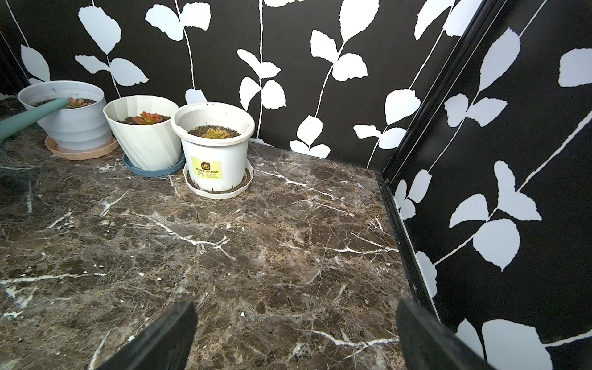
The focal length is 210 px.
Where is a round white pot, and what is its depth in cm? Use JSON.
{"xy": [214, 157], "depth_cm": 42.4}
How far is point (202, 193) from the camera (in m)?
0.47
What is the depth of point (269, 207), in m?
0.50
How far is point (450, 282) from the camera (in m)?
0.44
